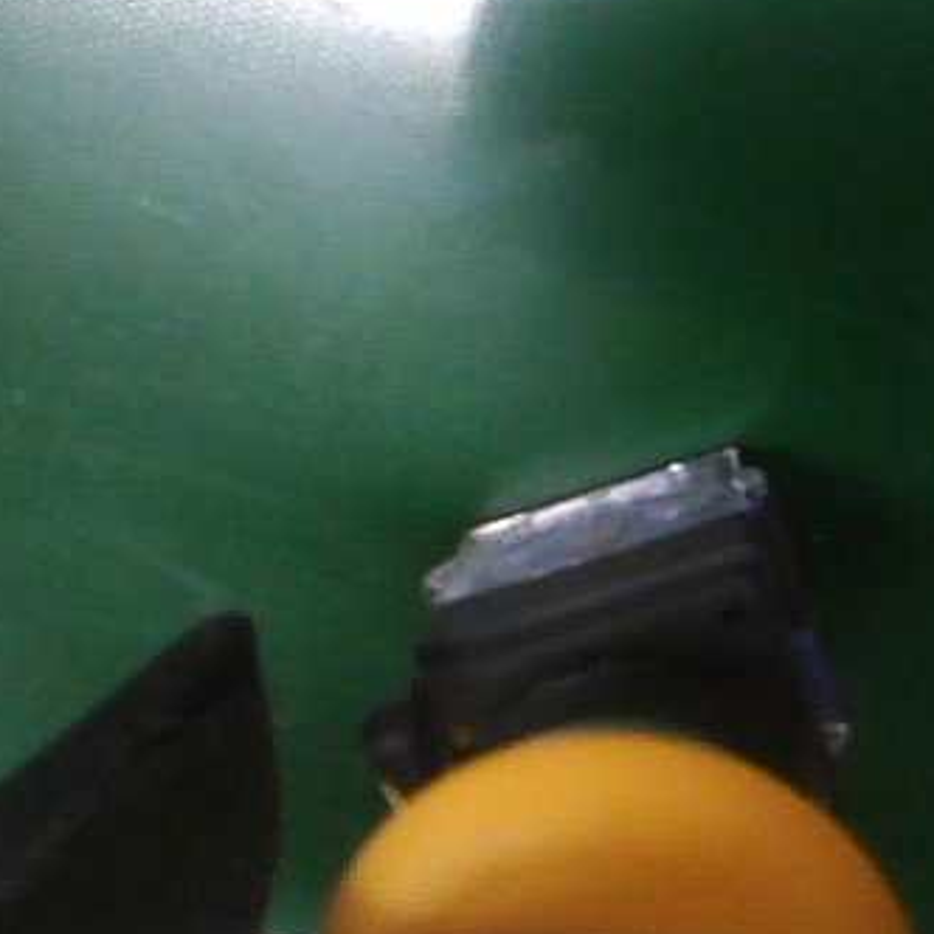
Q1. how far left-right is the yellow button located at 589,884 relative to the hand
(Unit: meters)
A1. left: 0.006 metres

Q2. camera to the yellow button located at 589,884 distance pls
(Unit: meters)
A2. 0.086 metres

